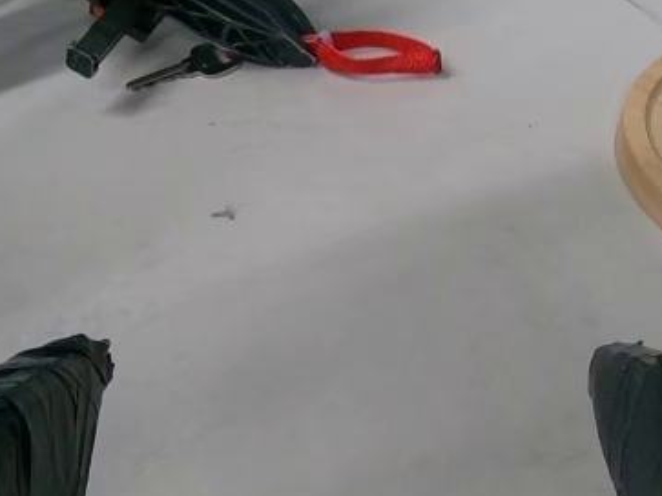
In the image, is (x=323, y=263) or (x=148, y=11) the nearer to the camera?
(x=323, y=263)

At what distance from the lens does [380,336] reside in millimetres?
219

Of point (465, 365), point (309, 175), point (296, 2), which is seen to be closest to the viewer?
point (465, 365)

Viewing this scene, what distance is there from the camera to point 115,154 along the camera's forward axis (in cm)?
28.2

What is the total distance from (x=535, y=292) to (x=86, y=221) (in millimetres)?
158

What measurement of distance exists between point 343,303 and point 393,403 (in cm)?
3.9

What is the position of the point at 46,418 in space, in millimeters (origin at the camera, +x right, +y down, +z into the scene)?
(-31, 19, 76)

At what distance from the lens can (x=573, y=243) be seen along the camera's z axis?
0.805 feet

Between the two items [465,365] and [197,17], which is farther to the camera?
[197,17]

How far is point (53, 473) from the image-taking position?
7.7cm

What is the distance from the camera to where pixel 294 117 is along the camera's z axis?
0.29m

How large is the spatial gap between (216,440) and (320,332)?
4.7 cm

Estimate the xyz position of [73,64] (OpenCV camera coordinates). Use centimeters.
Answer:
(-10.2, -7.2, 28.0)

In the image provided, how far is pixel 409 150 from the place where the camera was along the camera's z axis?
0.28 m

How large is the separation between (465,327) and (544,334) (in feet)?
0.08

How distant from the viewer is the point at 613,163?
27.2cm

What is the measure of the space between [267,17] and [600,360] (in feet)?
0.79

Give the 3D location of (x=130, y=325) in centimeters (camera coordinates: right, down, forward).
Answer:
(-6.5, 2.5, 22.6)

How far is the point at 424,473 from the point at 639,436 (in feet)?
0.34

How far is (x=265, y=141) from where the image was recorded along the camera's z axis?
0.928 feet

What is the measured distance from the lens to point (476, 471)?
0.19 meters

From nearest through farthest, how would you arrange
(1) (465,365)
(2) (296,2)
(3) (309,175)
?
(1) (465,365)
(3) (309,175)
(2) (296,2)

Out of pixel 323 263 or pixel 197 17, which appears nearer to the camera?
pixel 323 263
